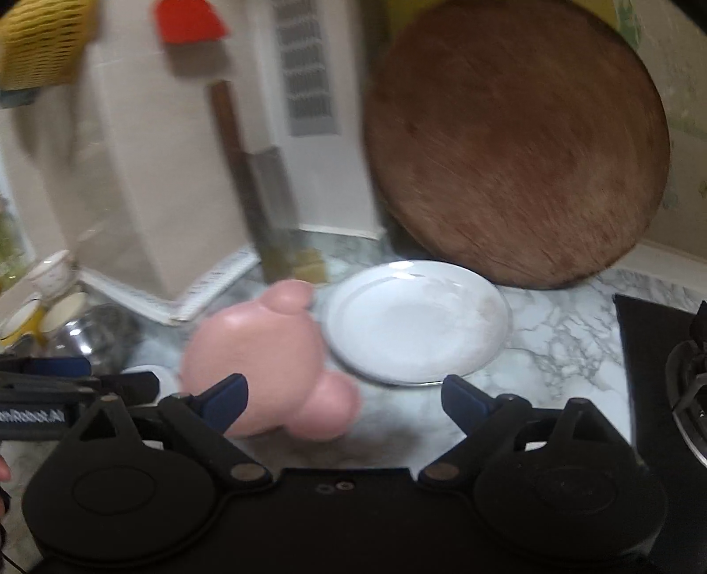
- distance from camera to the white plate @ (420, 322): 0.377 m
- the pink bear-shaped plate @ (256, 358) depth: 0.358 m
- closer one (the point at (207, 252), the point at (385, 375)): The point at (385, 375)
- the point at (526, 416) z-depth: 0.078 m
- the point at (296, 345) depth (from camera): 0.360 m
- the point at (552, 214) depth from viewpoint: 0.320 m
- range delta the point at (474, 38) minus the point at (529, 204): -0.092 m
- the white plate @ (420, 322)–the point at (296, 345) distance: 0.144 m
